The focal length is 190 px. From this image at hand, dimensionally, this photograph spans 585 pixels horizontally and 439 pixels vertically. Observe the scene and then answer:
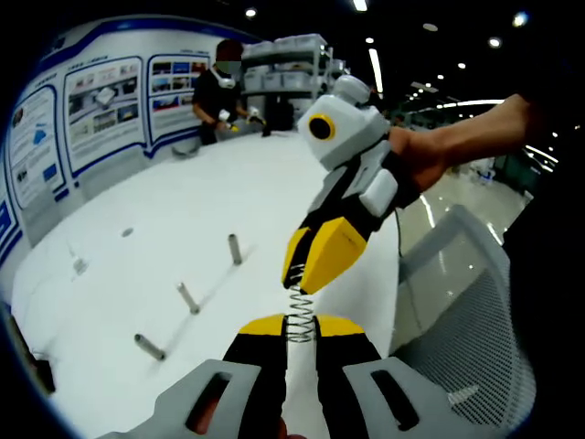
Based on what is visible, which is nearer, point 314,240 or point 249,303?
point 314,240

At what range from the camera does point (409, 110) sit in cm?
456.2

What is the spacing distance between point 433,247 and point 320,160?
253 millimetres

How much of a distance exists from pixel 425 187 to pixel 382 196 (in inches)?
4.24

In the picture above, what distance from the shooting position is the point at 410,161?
16.8 centimetres

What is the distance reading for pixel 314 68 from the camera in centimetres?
161.7

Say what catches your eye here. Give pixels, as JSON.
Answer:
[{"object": "spring", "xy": [299, 312]}]

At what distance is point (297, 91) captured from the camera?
6.393 ft

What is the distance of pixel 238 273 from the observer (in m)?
0.299

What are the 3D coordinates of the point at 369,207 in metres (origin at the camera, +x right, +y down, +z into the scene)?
(0.049, -0.011, 0.121)

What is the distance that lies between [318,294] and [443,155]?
9.88 inches

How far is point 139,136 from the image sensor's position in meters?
1.419

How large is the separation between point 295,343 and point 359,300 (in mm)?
115

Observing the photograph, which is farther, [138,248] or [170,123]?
[170,123]

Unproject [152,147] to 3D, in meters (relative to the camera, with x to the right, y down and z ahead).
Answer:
(-1.625, -0.867, 1.635)

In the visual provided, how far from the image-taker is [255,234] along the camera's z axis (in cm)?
38.8

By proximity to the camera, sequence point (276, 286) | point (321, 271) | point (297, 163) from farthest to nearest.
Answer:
point (297, 163), point (276, 286), point (321, 271)

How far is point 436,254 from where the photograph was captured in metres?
0.266
